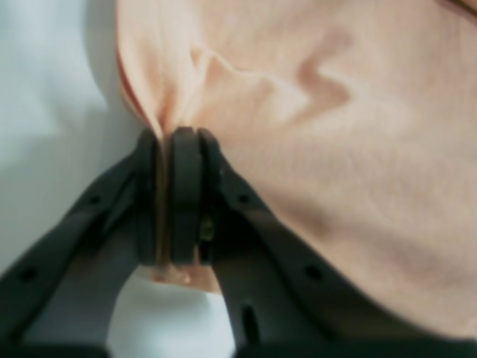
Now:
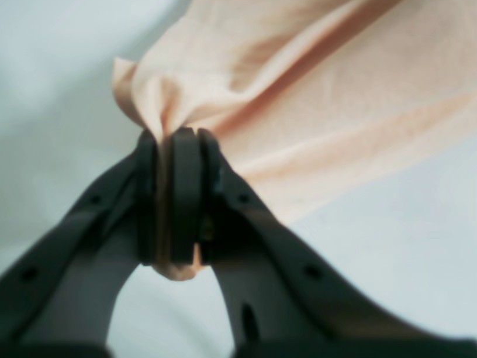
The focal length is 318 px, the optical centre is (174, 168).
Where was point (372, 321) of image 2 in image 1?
on the gripper
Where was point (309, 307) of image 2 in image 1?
on the gripper
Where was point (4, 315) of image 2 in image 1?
on the gripper
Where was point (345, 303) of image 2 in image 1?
on the gripper
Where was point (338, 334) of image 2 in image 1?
on the gripper
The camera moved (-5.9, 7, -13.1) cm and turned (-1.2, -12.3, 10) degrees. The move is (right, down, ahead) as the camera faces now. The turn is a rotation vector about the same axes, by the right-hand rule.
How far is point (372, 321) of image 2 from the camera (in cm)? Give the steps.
In image 1: it moves with the camera, so can't triangulate
Estimated depth ≈ 5.2 cm
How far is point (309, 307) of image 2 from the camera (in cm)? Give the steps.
In image 1: it moves with the camera, so can't triangulate
Estimated depth ≈ 5.4 cm
